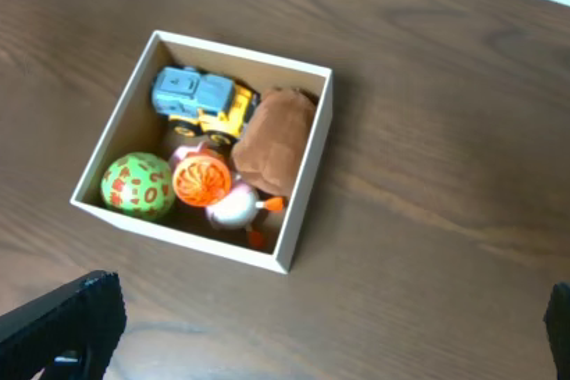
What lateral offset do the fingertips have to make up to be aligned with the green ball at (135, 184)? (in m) 0.172 m to the left to line up with the green ball at (135, 184).
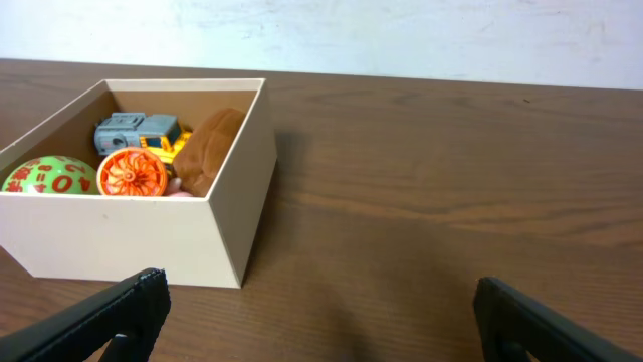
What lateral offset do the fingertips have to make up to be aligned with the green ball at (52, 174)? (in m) 0.199 m to the left to line up with the green ball at (52, 174).
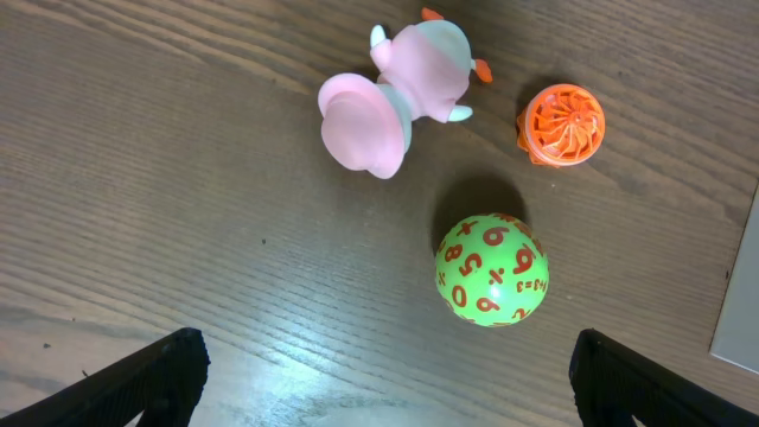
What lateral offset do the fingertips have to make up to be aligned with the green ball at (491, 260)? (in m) 0.058 m to the right to line up with the green ball at (491, 260).
